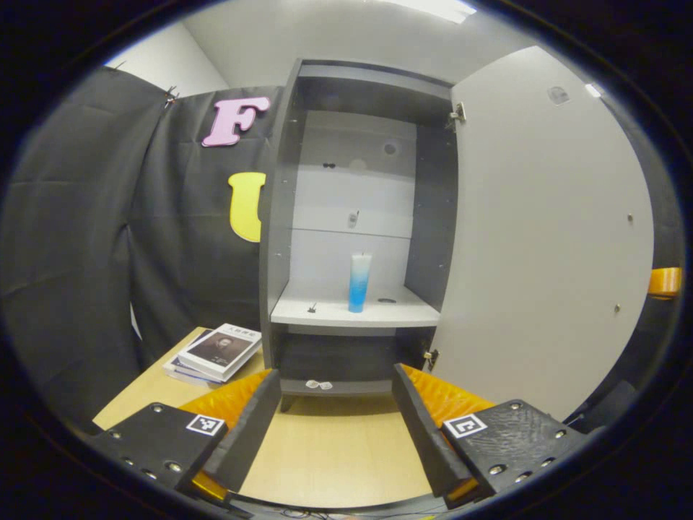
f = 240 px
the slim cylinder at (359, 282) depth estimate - 0.47 m
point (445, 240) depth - 0.49 m
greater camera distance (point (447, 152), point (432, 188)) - point (432, 188)
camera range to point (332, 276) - 0.70 m
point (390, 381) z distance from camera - 0.48 m
